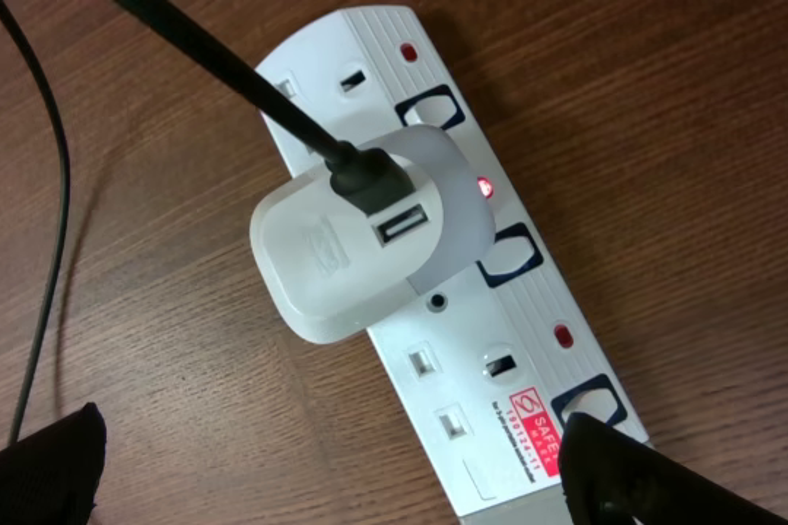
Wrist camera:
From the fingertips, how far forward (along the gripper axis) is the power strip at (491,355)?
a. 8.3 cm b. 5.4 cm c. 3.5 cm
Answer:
b. 5.4 cm
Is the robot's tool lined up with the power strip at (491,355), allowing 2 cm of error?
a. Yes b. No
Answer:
b. No
